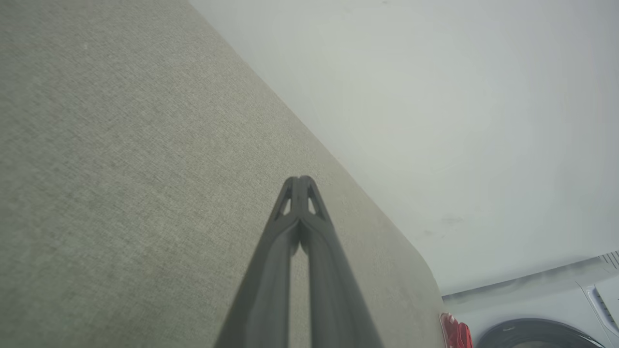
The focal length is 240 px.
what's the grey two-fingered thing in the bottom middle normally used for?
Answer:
gripping and picking things up
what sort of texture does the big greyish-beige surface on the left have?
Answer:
fine, grainy, fabric-like
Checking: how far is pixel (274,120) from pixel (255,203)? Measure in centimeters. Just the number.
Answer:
16.8
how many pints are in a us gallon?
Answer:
8 pints
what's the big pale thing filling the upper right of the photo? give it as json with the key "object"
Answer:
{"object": "white wall"}
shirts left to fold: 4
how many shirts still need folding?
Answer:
4 shirts
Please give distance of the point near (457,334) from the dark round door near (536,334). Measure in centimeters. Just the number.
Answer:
74.6
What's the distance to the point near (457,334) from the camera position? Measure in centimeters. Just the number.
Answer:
48.3
